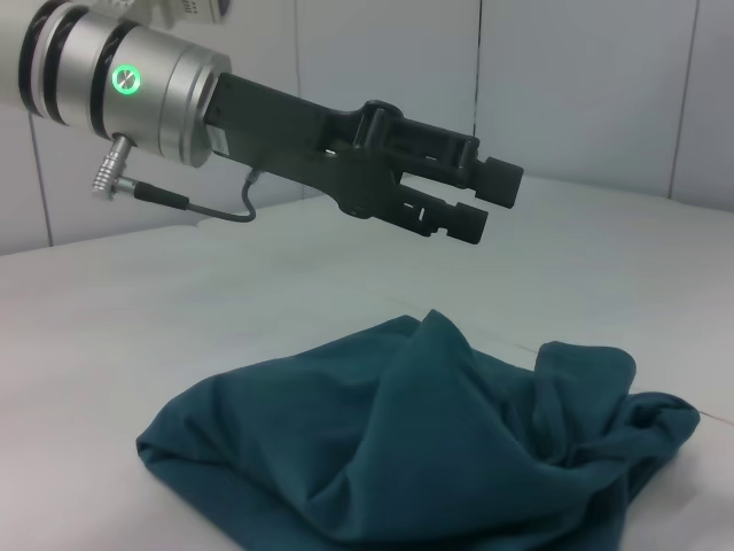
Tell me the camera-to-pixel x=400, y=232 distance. 0.935 meters
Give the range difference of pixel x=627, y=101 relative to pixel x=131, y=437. 0.650 meters
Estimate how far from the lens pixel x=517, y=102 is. 1.253 meters
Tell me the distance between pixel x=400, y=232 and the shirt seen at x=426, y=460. 0.618 meters
